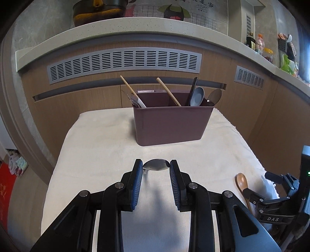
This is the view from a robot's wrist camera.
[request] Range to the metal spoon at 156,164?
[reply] 12.8 cm.
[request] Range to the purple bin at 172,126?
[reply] 25.7 cm.
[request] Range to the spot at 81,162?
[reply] 22.7 cm.
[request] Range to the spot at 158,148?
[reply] 27.9 cm.
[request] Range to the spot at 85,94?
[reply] 37.2 cm.
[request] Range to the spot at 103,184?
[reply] 19.4 cm.
